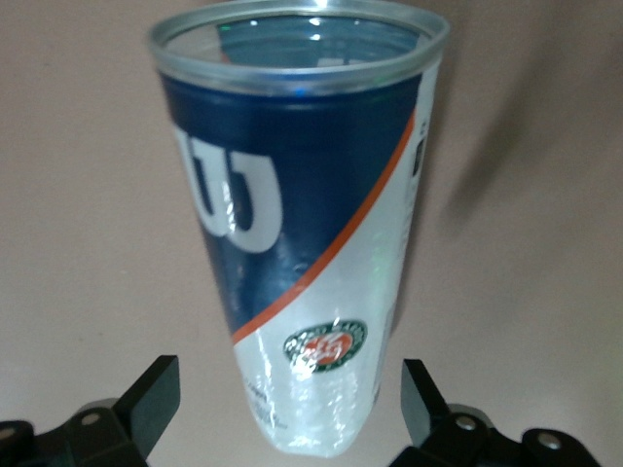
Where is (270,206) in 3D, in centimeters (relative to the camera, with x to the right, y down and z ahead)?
(-1.1, -0.7, 9.0)

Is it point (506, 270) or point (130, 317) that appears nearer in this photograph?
point (506, 270)

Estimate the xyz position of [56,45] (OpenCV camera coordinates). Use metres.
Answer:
(-0.099, -0.074, 0.145)

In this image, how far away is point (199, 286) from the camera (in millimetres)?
231

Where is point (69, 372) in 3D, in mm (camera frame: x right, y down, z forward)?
(-221, 122, 338)

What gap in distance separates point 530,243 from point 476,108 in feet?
0.246

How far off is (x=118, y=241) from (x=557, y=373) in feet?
0.920

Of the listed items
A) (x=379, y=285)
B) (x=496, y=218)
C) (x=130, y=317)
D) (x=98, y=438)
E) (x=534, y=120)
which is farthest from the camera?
(x=130, y=317)

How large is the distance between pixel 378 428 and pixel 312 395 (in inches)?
8.46

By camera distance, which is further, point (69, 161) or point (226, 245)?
point (69, 161)

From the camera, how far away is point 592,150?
5.65 inches

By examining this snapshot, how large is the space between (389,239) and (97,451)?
0.090 m

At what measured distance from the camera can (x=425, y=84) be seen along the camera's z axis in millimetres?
124

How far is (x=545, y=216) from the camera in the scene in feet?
0.542

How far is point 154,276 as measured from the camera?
230mm

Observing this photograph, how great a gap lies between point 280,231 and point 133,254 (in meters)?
0.158

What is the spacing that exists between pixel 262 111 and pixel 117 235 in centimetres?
17.1

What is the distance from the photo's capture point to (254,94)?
0.239 ft

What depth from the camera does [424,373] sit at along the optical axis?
5.30 inches

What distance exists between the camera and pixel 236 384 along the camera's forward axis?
0.309m

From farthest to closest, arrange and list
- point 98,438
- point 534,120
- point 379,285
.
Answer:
point 534,120 > point 379,285 > point 98,438

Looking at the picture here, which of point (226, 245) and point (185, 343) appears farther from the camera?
point (185, 343)

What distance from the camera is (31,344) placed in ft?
1.024
